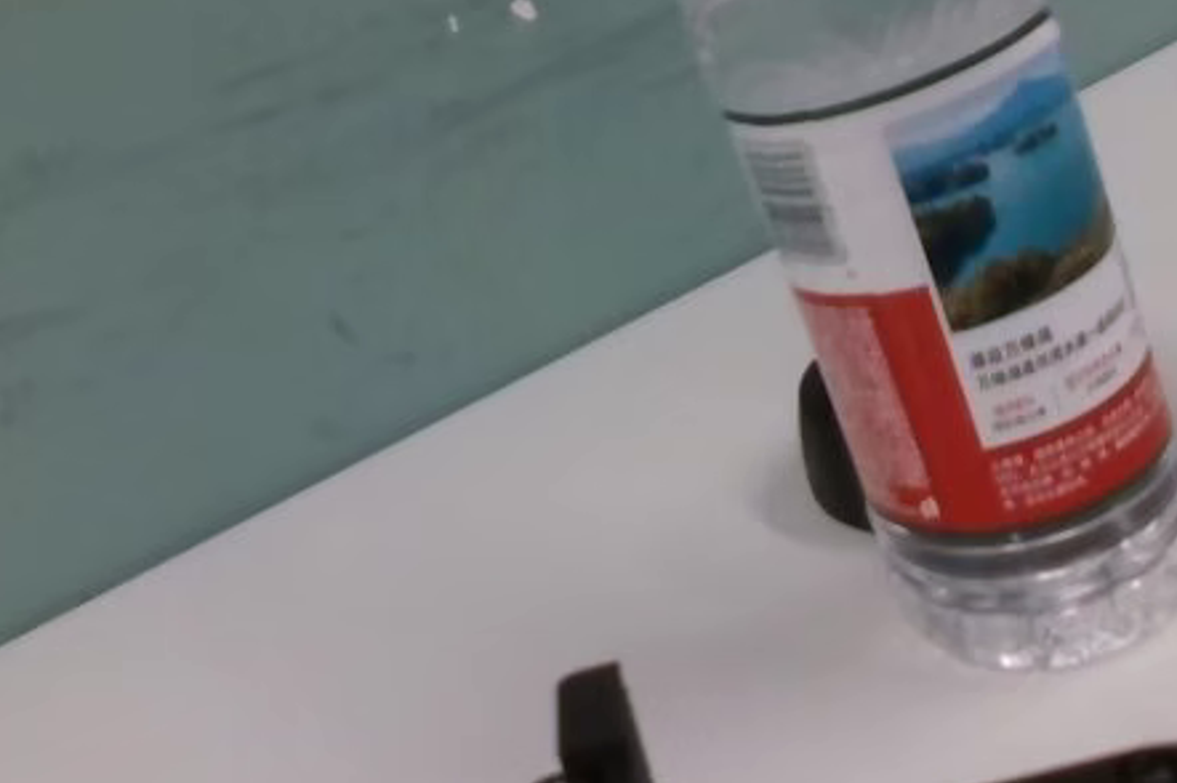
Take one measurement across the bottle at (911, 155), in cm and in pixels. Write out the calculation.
Physical size ≈ 5.8 cm
Opposite edges: (759, 200), (1076, 107)
Size in the image = sqrt((1076 - 759)^2 + (200 - 107)^2) = 330 px
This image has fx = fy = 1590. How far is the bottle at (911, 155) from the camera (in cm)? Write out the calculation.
Depth = focal length * physical size / size in the image = 1590 * 5.8 / 330 = 27.9 cm
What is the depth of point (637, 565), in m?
0.425
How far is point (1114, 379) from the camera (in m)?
0.297
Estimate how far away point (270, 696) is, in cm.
43.3
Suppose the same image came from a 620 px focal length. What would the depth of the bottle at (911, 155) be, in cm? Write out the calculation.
Depth = focal length * physical size / size in the image = 620 * 5.8 / 330 = 10.9 cm
